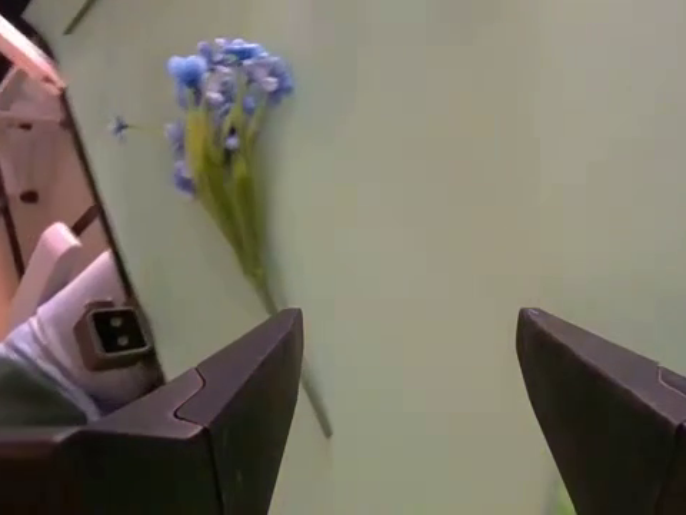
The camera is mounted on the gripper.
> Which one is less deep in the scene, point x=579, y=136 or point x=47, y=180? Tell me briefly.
Out of point x=579, y=136 and point x=47, y=180, closest to the camera is point x=579, y=136.
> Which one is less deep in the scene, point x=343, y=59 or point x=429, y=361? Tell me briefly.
Out of point x=343, y=59 and point x=429, y=361, closest to the camera is point x=429, y=361.
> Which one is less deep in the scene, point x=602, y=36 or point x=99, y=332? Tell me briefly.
Out of point x=602, y=36 and point x=99, y=332, closest to the camera is point x=602, y=36.
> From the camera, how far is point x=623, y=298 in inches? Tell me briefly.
The distance from the camera to point x=623, y=298 is 8.9 in.
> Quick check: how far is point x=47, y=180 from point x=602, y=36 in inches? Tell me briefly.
The estimated distance from point x=602, y=36 to point x=47, y=180 is 100.0 in.
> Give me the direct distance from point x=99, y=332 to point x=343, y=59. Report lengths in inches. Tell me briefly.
The distance separating point x=99, y=332 and point x=343, y=59 is roughly 11.4 in.
